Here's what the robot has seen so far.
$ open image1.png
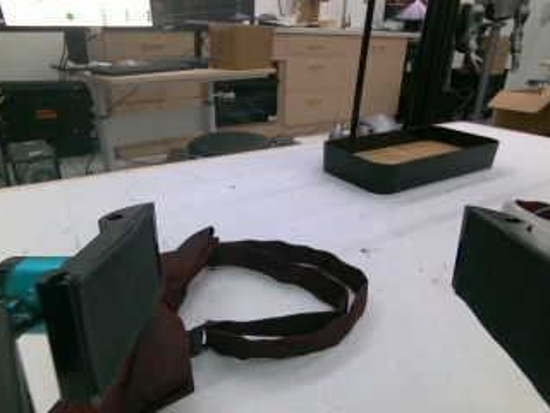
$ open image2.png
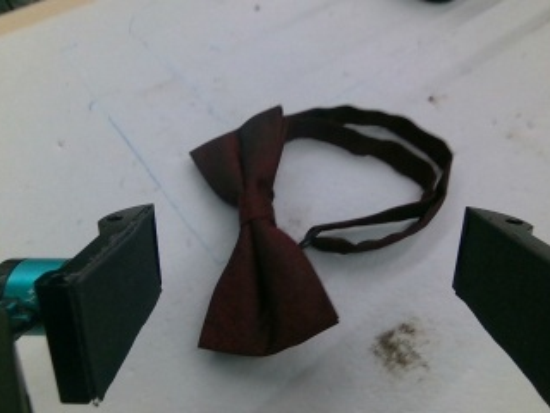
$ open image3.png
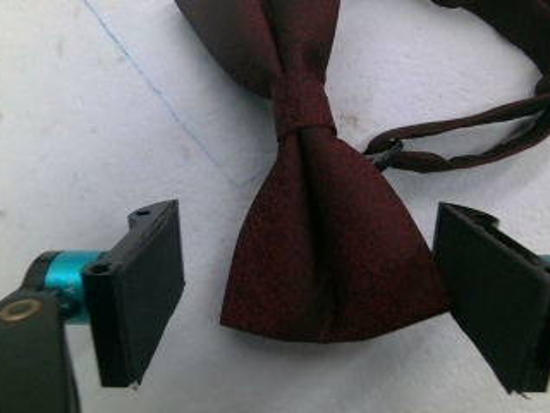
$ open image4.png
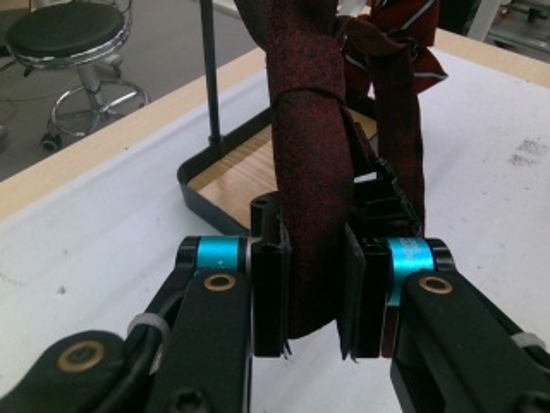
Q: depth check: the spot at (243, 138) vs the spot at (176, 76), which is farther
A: the spot at (176, 76)
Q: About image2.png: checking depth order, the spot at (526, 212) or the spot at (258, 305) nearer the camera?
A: the spot at (258, 305)
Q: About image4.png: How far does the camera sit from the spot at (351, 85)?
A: 37 centimeters
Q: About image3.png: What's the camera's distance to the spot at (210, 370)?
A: 11 centimeters
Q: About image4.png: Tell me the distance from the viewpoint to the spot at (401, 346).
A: 7 centimeters
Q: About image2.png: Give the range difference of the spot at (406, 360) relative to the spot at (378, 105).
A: -8 centimeters
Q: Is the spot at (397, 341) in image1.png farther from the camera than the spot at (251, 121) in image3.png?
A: yes
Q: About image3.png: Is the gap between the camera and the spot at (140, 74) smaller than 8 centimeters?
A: no
